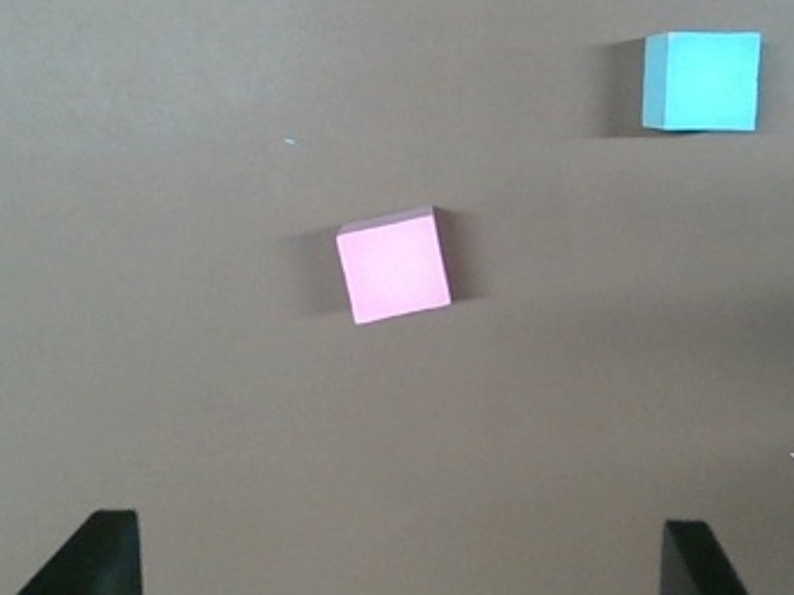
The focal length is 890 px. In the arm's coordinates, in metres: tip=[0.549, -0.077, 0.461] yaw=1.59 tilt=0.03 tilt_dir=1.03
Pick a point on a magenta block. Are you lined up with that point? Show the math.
Magenta block: pixel (392, 259)
Where the gripper would land: (425, 260)
Gap right in the image ~ -0.021 m
Gap up in the image ~ 0.000 m
Image right, in the arm's axes = (cos(yaw), sin(yaw)) = (cos(1.59), sin(1.59)) = (-0.019, 1.000)
Image up, in the arm's axes = (-sin(yaw), cos(yaw)) = (-1.000, -0.019)
Move = gap right * image right + gap up * image up = -0.021 * (-0.019, 1.000) + 0.000 * (-1.000, -0.019) = (0.000, -0.021) m
New position = tip + move = (0.549, -0.077) + (0.000, -0.021) = (0.549, -0.098) m
Length of the move = sqrt(0.000**2 + (-0.021)**2) = 0.021 m
Lined up (within 0.02 m)? 0.021 >= 0.02, so no
